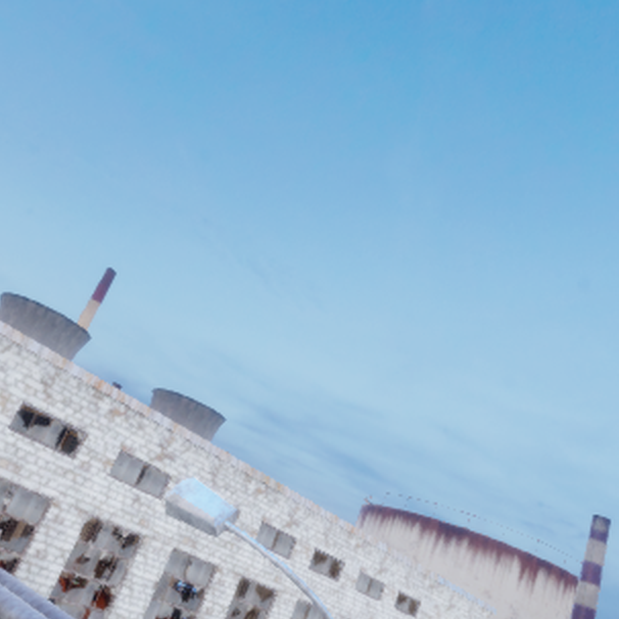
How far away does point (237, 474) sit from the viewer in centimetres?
2972

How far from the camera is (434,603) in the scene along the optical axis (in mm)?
42823

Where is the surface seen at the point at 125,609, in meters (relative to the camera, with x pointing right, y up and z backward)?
(-7.28, -11.80, -25.38)

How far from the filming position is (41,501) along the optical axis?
4055 centimetres

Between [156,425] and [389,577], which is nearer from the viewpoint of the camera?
[156,425]

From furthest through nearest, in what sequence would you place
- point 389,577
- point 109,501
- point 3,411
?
point 389,577, point 109,501, point 3,411

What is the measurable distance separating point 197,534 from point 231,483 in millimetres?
2673

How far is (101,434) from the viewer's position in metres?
24.4

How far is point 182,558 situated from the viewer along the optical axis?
49.5 metres

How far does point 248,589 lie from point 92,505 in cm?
3003

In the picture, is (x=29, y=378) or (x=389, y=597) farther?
(x=389, y=597)

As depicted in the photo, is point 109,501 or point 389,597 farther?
point 389,597

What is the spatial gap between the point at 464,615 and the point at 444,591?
3.81 meters

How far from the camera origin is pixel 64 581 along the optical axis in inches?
1519

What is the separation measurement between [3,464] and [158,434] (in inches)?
248

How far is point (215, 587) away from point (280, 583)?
431cm

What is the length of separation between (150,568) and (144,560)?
50 cm

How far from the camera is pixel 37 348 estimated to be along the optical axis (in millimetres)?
22224

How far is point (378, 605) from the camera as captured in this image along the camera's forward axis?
125 ft

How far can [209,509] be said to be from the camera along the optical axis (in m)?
7.54

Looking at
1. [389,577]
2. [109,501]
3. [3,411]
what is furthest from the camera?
[389,577]

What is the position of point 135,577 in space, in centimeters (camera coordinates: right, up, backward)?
(-696, -1065, -2570)

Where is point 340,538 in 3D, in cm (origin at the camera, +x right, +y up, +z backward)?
(152, -1240, -3539)
